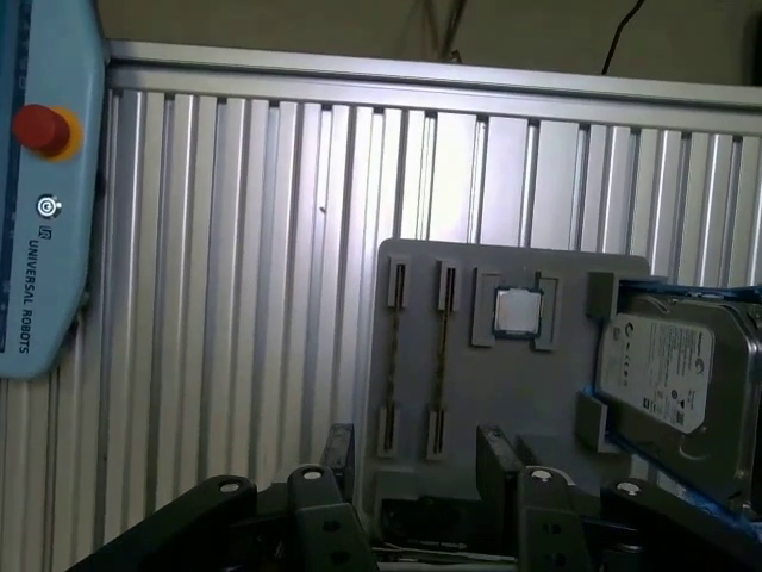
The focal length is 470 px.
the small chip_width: 34 mm.
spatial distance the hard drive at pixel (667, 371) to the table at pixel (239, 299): 293 mm.
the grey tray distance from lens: 358 mm.
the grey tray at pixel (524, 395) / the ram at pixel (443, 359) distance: 69 mm.
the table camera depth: 361 mm.
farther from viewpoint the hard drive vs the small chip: The small chip.
